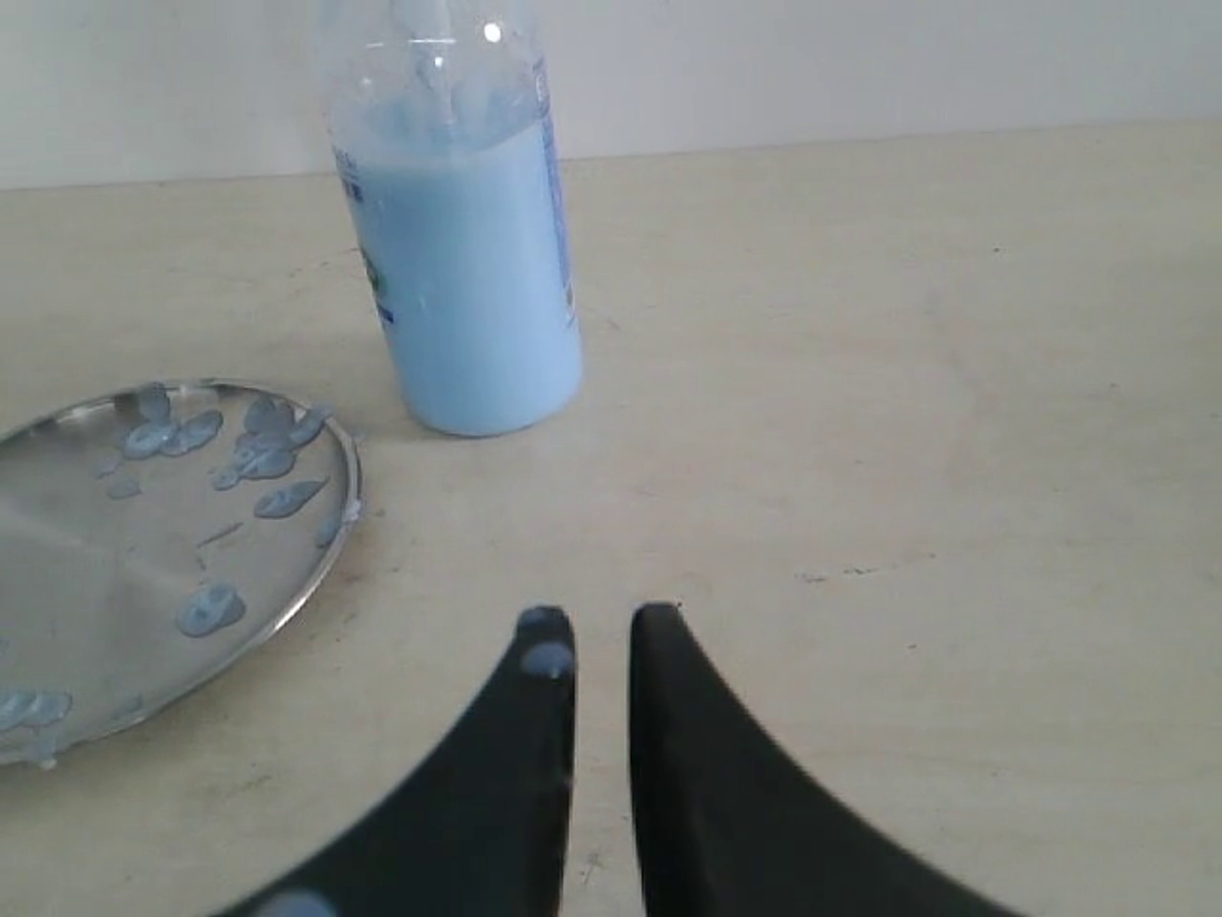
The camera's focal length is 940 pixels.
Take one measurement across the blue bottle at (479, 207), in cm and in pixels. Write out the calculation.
Real size ≈ 8.3 cm
Opposite edges: (354, 224), (561, 197)
Apparent size = √((561 - 354)² + (224 - 197)²) = 209 px
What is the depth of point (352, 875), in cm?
6.3
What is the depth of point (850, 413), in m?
0.423
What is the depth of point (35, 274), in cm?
61.2
